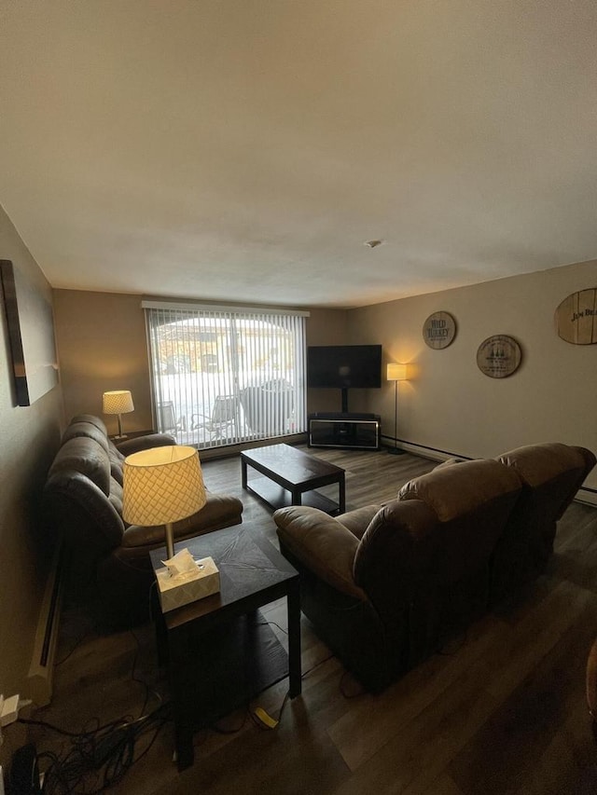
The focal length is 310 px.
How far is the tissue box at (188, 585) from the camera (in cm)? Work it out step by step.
Endpoints: (158, 592), (220, 578)
Actual size ≈ 23.4 cm
Size in the image = √((220 - 158)² + (592 - 578)²) = 64 px
Distance from the camera = focal length × actual size / size in the image = 310 × 23.4 / 64 = 113.3 cm
